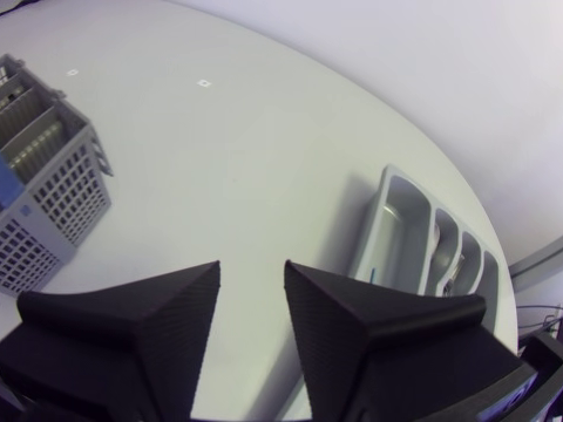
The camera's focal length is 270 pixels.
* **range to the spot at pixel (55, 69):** 28 cm.
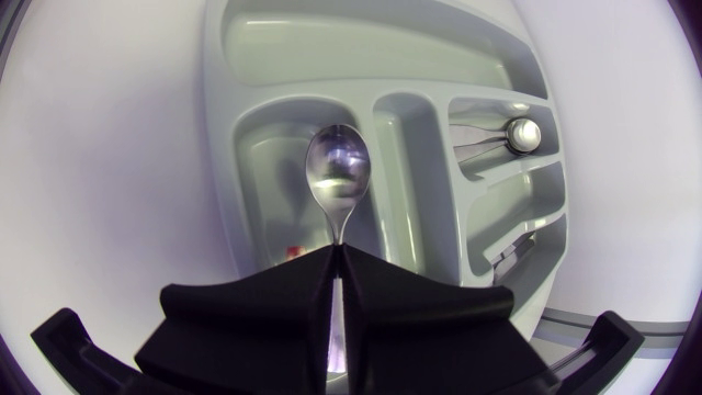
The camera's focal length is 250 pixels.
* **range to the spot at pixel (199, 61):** 12 cm.
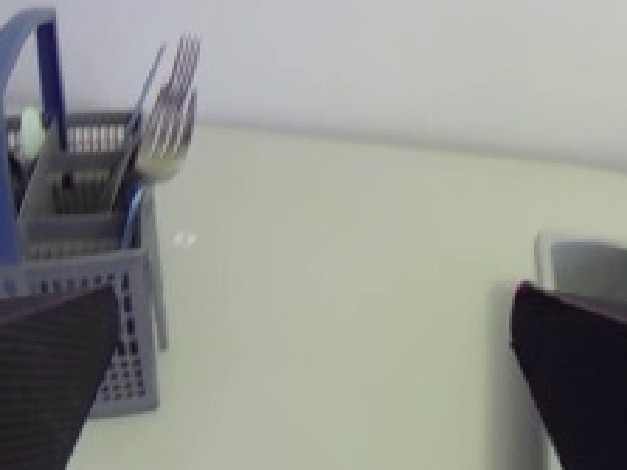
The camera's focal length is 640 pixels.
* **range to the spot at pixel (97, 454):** 35 cm.
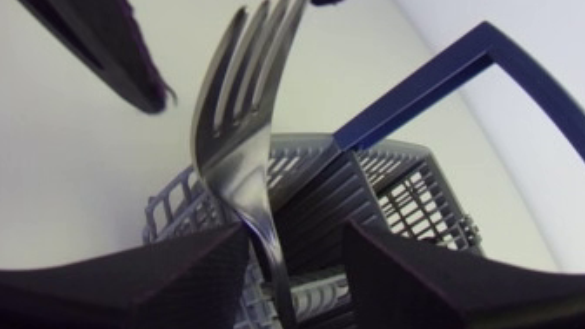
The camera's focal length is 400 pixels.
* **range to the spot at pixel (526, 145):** 62 cm.
